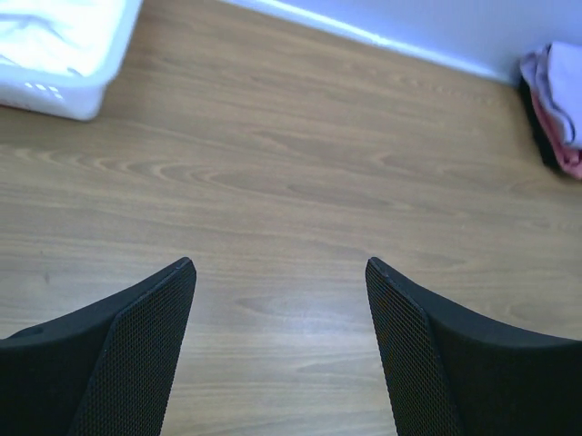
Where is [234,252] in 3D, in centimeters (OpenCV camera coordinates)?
(-6.6, 3.4, 39.9)

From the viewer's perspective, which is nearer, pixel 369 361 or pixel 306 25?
pixel 369 361

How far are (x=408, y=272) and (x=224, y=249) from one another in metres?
0.238

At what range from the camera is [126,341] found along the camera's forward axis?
0.091 m

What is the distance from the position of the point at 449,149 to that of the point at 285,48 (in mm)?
305

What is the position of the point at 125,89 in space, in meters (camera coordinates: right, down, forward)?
(-0.206, -0.163, 0.433)

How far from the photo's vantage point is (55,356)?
0.211 ft

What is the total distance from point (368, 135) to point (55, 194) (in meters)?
0.407

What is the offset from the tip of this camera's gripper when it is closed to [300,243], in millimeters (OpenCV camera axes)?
(15, 7, 279)

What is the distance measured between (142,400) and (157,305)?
0.027m

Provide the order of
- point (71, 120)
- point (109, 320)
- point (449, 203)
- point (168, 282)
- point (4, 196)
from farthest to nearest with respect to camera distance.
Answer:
point (449, 203) → point (71, 120) → point (4, 196) → point (168, 282) → point (109, 320)

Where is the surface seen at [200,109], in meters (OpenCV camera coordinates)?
(-0.119, -0.145, 0.456)

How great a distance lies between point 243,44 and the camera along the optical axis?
520mm

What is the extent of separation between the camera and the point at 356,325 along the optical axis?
412 millimetres

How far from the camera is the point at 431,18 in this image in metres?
0.599

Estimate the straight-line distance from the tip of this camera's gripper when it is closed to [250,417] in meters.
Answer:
0.260

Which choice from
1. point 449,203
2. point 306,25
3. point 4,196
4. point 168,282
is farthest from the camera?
point 306,25

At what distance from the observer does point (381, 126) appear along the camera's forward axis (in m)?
0.544

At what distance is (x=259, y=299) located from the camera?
0.388 metres

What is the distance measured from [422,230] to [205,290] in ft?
0.995

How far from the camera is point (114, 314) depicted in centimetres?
8.8

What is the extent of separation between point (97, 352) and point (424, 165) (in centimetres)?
53.5

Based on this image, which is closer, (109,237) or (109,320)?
(109,320)

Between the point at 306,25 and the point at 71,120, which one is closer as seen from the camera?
the point at 71,120

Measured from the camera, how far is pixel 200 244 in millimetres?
391

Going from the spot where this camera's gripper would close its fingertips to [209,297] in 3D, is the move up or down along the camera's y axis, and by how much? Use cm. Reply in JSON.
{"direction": "down", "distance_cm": 6.0}

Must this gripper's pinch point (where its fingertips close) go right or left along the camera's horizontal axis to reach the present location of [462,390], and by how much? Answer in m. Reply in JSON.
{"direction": "right", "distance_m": 0.039}
